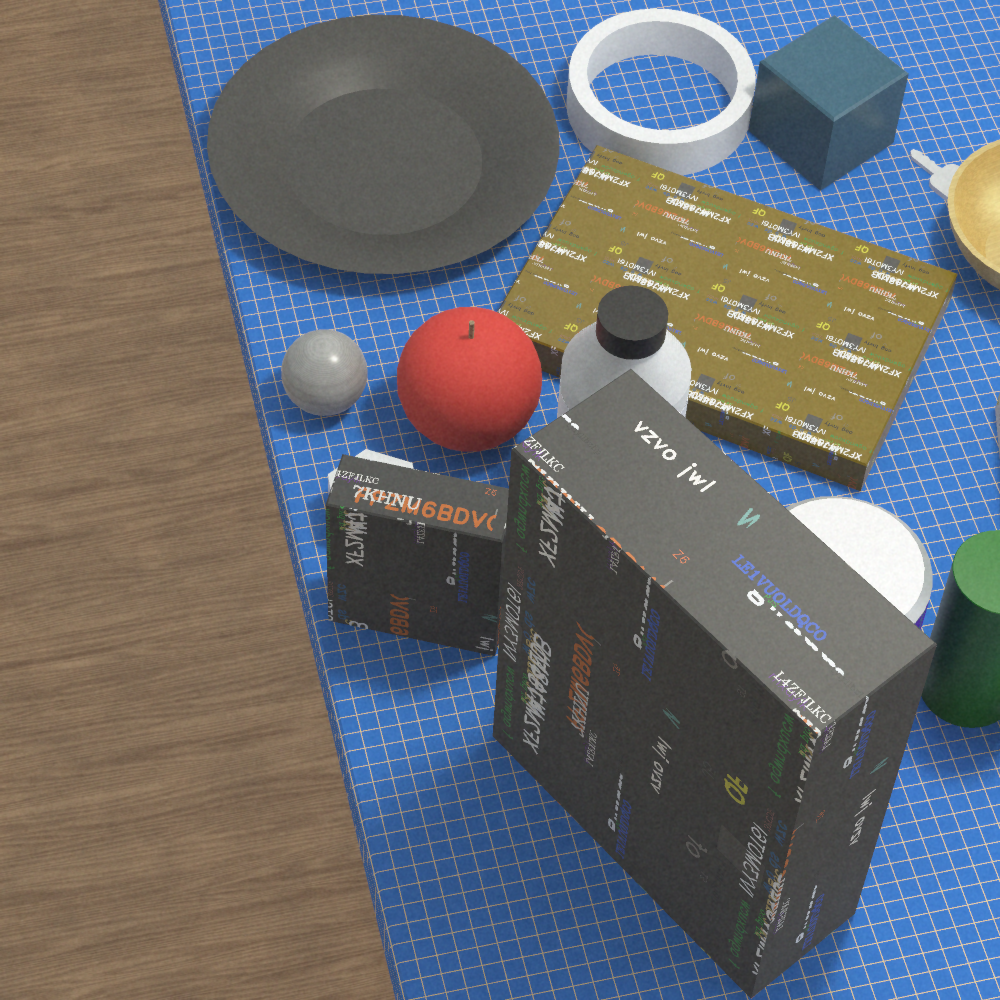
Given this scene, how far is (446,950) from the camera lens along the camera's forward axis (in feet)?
3.690

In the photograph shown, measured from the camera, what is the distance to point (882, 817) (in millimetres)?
1073

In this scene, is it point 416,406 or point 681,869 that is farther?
point 416,406

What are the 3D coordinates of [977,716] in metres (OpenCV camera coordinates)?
(0.206, 0.093, 1.188)

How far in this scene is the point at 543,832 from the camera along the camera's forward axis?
1158 millimetres

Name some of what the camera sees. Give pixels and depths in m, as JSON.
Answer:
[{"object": "ball", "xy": [324, 372], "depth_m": 1.252}]

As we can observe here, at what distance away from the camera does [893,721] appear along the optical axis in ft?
3.276

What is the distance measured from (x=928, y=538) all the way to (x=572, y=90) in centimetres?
29.9

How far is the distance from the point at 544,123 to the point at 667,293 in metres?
0.125

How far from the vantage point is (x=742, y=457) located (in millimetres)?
1277

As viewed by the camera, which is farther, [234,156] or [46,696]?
[46,696]

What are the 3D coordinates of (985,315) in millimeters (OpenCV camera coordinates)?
(235, -89, 1332)

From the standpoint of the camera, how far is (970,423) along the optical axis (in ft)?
4.243

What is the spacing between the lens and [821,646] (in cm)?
97.0

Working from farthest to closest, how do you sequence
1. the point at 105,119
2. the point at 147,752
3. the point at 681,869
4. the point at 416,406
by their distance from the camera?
the point at 105,119 > the point at 147,752 > the point at 416,406 > the point at 681,869

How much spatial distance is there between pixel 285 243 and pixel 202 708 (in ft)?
3.309

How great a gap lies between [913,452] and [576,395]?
0.188 m

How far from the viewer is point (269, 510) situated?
7.847ft
